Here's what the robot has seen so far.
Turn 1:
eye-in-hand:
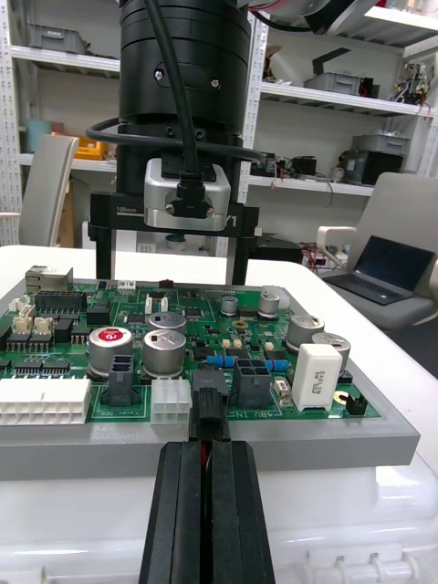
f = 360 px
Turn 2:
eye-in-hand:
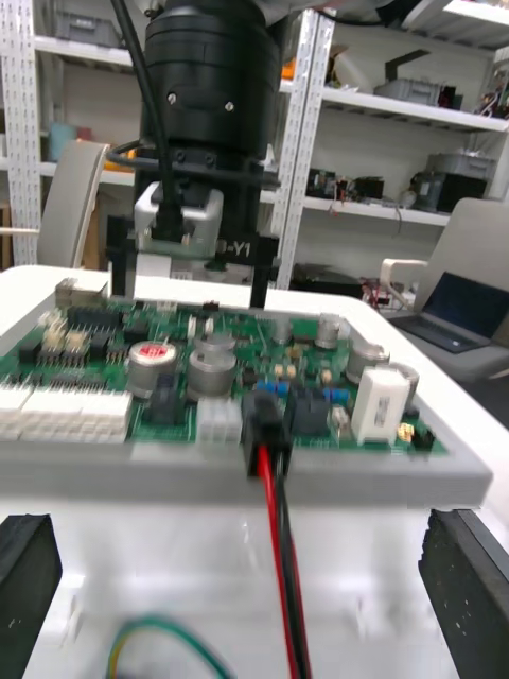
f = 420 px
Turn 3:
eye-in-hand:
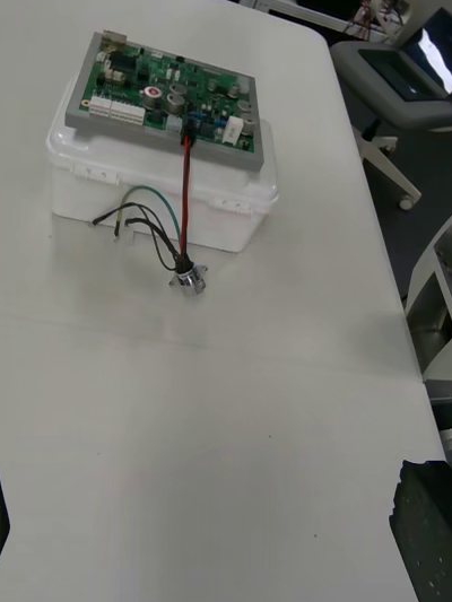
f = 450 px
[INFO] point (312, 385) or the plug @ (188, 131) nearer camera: The plug @ (188, 131)
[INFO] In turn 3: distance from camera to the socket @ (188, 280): 18.3 in
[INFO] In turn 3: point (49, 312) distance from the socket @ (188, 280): 5.7 in
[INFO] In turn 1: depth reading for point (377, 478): 5.8 in
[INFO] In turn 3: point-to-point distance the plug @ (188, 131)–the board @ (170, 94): 1.8 in
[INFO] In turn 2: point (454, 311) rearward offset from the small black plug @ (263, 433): 59.6 in
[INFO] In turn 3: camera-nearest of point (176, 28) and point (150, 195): Point (150, 195)
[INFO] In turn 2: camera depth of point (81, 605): 5.8 in
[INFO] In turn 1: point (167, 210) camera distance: 5.9 in
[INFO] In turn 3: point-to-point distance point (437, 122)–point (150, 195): 59.9 in
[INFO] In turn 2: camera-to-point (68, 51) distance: 81.8 in
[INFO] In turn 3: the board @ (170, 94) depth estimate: 16.6 in
